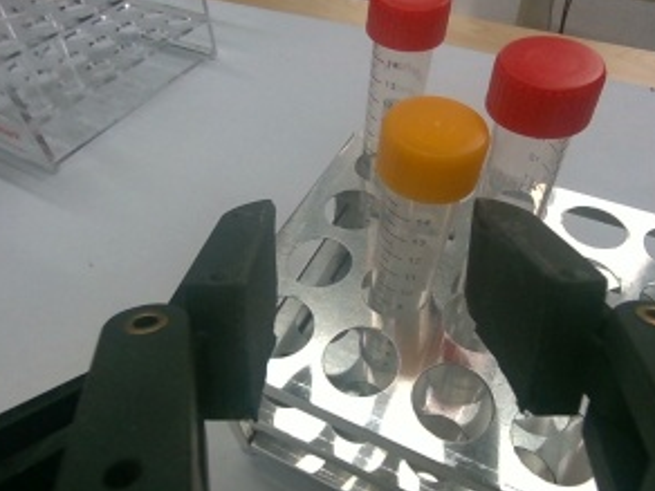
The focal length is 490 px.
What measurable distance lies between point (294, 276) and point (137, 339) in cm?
7.2

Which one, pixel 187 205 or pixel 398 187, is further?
pixel 187 205

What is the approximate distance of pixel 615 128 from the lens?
0.973ft

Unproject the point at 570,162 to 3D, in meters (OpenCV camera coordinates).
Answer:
(0.141, -0.048, 0.278)

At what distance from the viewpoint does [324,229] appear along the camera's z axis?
15.0 cm

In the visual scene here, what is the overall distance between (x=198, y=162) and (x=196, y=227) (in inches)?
2.12

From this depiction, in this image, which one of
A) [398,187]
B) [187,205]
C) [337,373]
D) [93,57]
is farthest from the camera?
[93,57]

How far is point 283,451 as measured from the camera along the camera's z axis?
0.169m

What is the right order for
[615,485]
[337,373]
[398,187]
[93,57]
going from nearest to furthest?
[615,485], [398,187], [337,373], [93,57]

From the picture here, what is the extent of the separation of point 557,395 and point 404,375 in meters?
0.045

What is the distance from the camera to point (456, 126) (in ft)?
0.298

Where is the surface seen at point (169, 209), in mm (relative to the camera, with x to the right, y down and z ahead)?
(-85, -19, 265)

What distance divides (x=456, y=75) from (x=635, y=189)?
0.146 metres

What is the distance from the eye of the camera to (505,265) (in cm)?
8.3

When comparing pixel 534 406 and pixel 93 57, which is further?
pixel 93 57

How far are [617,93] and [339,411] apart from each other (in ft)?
1.046

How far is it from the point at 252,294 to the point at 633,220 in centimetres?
12.6

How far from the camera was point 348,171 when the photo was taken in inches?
6.64

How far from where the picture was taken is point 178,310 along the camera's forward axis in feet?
0.248

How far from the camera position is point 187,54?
1.204 ft

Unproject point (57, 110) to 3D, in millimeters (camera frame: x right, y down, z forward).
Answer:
(-152, -76, 277)

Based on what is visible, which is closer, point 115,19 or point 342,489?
point 342,489

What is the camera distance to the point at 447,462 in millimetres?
104
